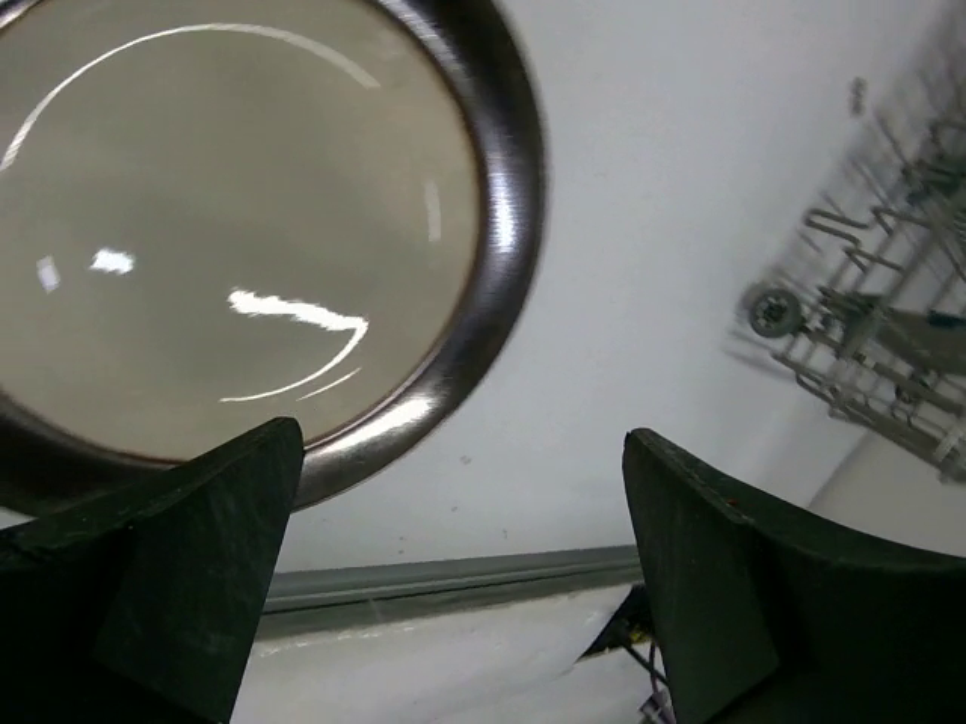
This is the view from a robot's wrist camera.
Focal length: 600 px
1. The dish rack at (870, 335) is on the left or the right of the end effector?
right
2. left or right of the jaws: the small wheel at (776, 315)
right
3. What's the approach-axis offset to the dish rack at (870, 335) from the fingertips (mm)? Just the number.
172
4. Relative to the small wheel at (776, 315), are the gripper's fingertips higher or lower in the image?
lower
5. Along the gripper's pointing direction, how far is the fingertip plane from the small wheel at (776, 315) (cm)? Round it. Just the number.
21
